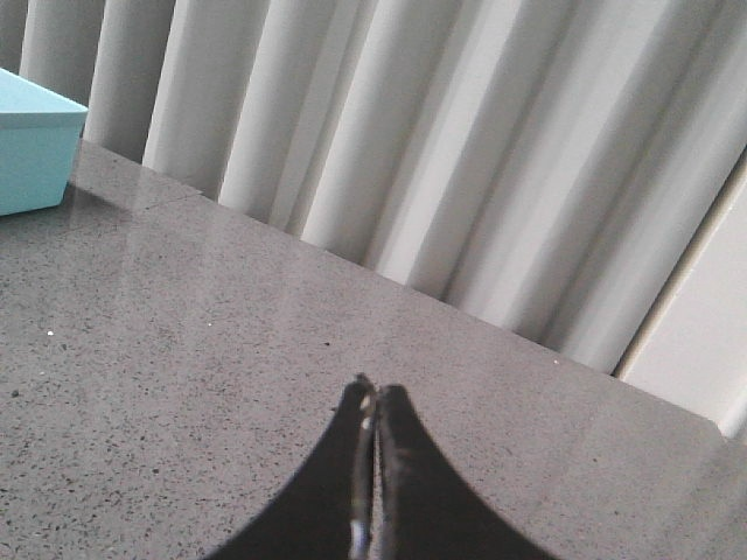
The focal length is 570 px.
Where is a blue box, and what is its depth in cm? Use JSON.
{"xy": [40, 121], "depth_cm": 50.1}
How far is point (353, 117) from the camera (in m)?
0.67
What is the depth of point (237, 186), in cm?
74.5
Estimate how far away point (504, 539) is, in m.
0.07
